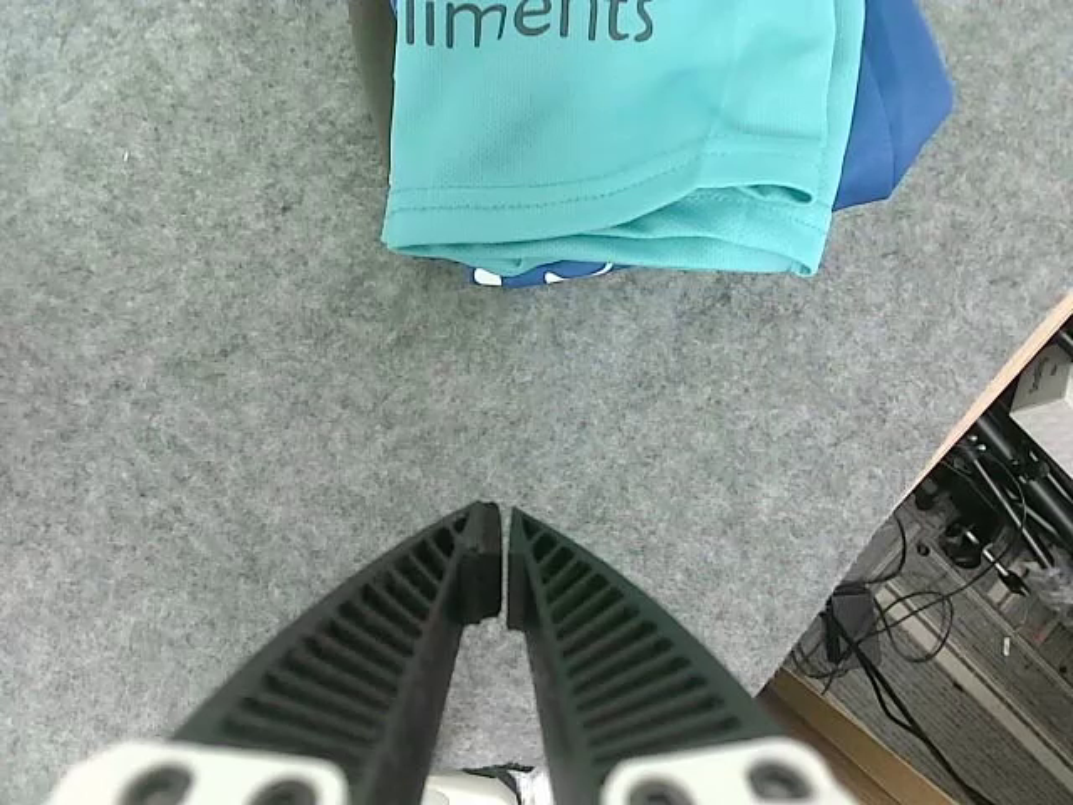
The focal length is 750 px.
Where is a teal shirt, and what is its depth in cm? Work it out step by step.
Pixel: (621, 151)
Endpoints: (393, 137), (845, 137)
Size in the image = 845 - 393 = 452 px
Real size ≈ 13.3 cm
Depth = focal length × real size / size in the image = 750 × 13.3 / 452 = 22.1 cm
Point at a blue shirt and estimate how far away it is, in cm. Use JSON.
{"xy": [897, 86], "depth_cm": 21.7}
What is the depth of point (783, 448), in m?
0.284
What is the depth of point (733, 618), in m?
0.268
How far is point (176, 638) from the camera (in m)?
0.263
